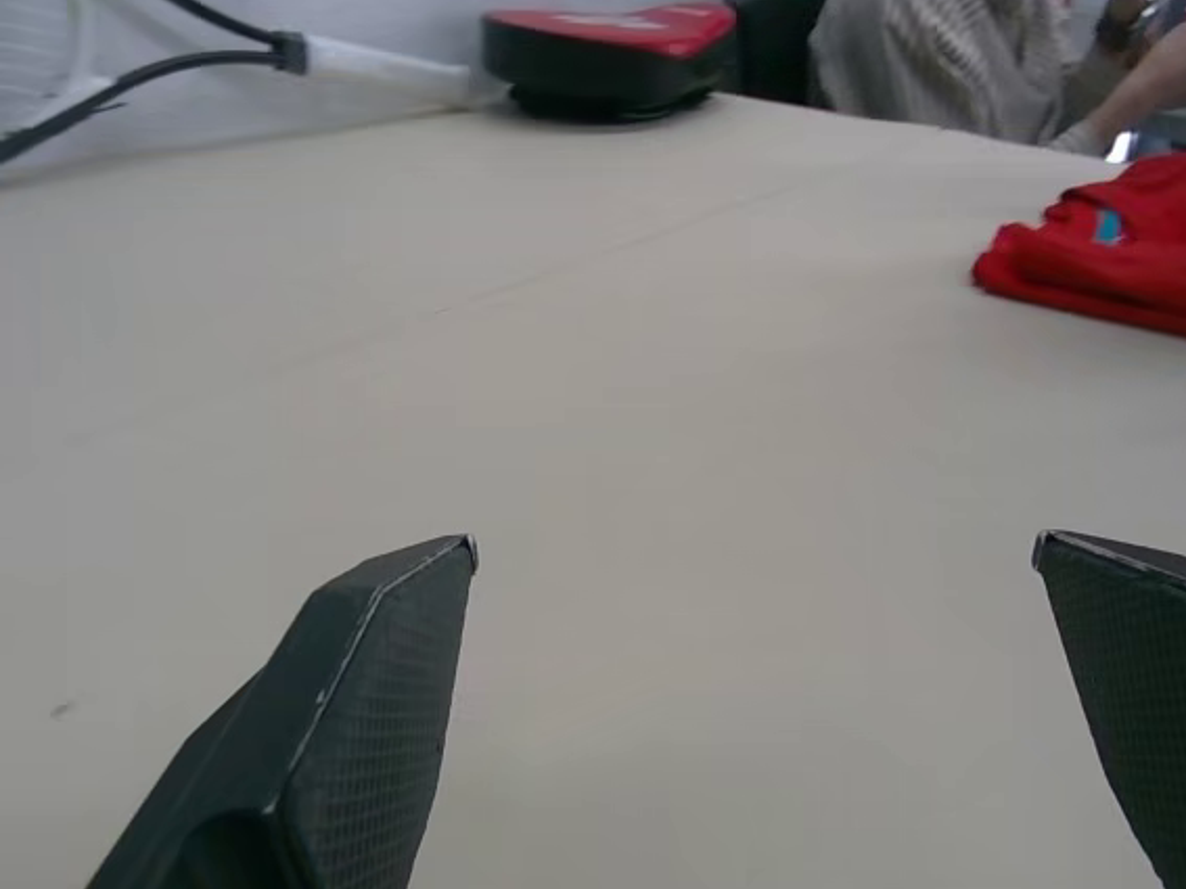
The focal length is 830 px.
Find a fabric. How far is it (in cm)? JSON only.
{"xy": [950, 57], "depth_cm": 96.1}
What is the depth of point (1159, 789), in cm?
7.7
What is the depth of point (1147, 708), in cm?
7.9
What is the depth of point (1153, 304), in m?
0.38
